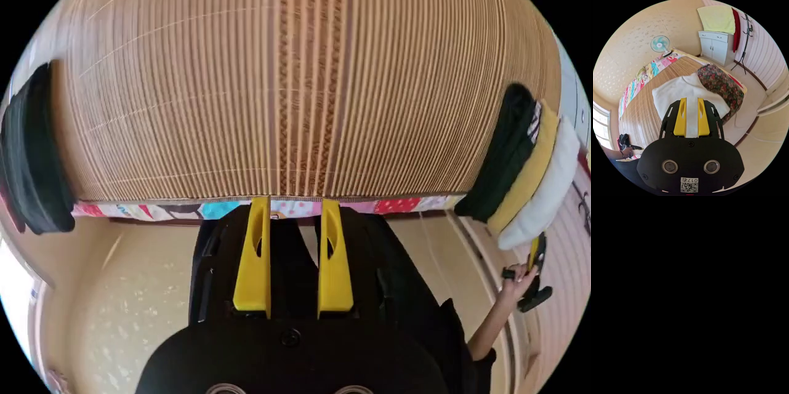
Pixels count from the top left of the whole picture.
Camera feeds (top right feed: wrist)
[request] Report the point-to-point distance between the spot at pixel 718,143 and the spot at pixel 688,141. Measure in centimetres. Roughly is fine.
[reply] 3
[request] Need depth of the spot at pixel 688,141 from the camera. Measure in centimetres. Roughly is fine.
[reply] 5
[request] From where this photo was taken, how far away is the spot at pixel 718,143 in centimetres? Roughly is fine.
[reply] 4
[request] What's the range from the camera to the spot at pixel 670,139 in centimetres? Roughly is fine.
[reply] 5
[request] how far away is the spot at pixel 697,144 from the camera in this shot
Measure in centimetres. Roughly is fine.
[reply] 4
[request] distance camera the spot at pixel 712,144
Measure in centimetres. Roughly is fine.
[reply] 4
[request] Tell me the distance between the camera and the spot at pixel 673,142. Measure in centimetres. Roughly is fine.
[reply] 4
